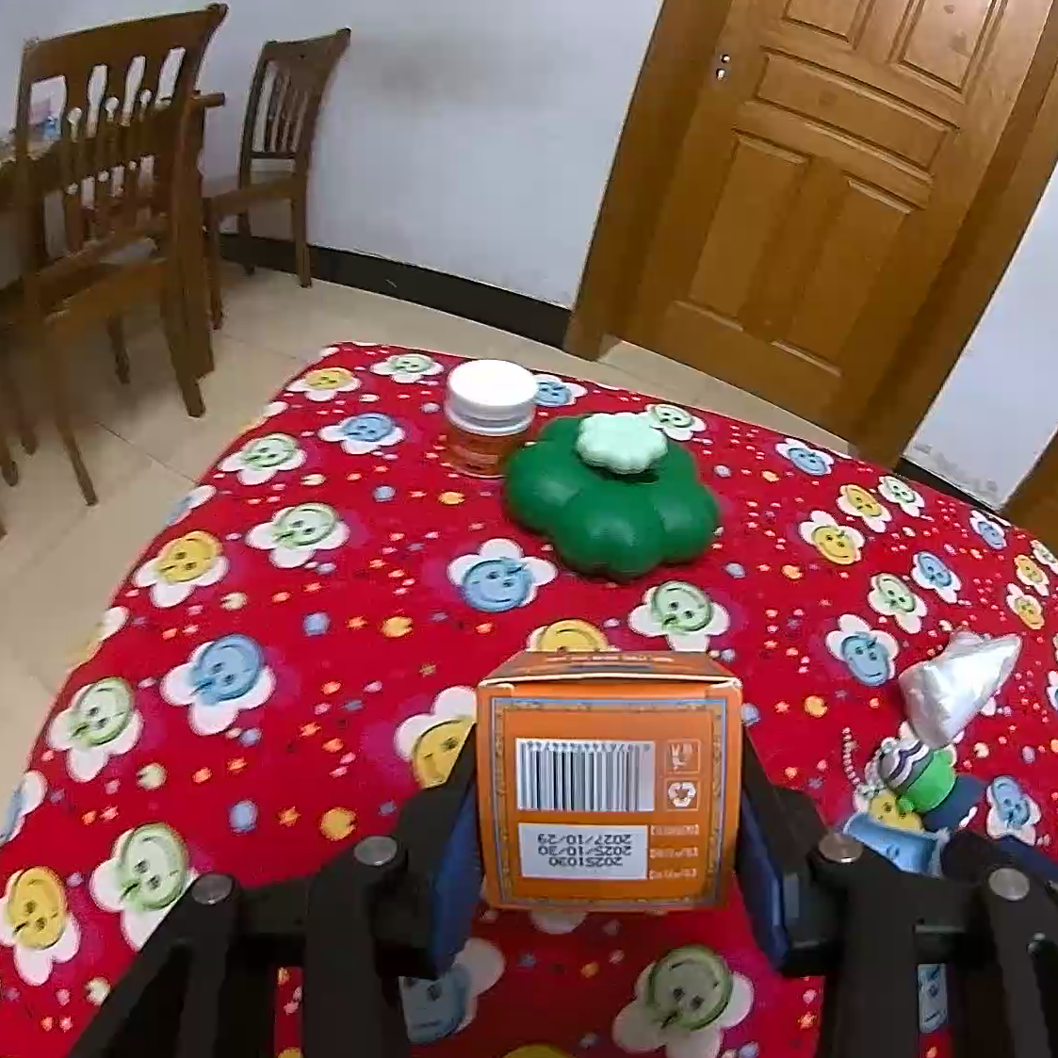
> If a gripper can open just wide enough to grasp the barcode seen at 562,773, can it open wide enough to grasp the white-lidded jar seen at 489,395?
no
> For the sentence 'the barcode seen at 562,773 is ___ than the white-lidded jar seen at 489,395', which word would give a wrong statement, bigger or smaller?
bigger
